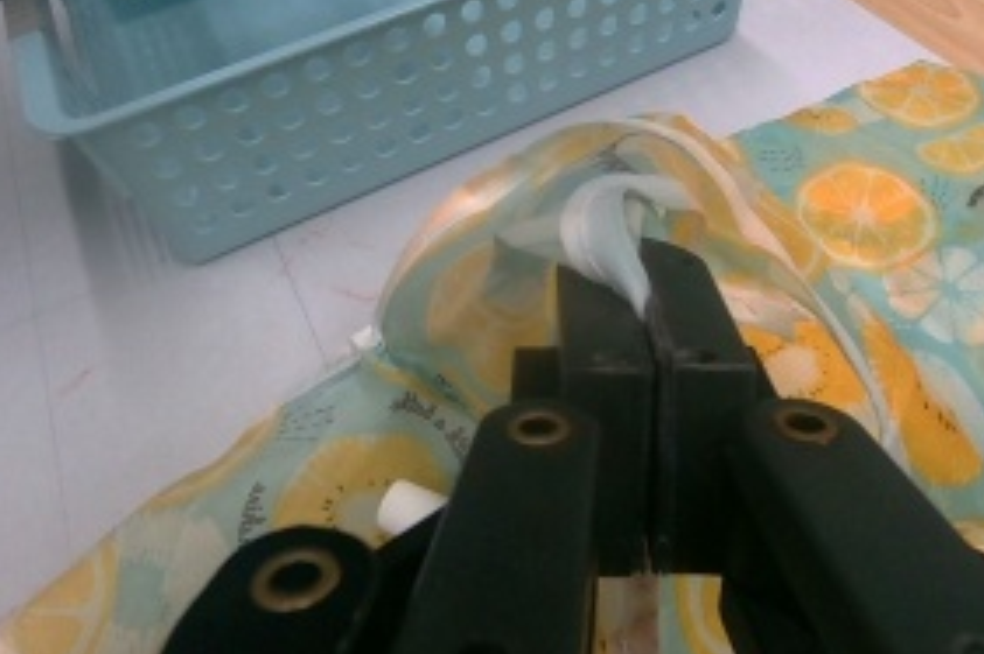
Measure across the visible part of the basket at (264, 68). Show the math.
True size ≈ 26.4 cm
Opposite edges: (12, 52), (688, 52)
Size in pixels = 688 - 12 = 676 px
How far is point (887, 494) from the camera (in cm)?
6.3
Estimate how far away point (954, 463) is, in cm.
22.7
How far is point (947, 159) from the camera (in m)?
0.30
